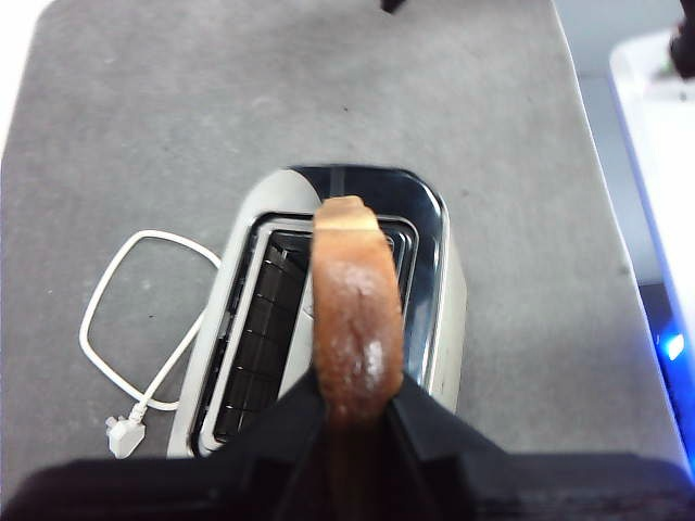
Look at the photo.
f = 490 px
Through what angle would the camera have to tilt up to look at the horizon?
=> About 64 degrees
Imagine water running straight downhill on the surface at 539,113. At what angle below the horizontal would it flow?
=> About 0 degrees
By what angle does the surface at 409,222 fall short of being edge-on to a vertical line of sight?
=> About 84 degrees
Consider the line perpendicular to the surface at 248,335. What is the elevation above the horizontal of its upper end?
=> About 4 degrees
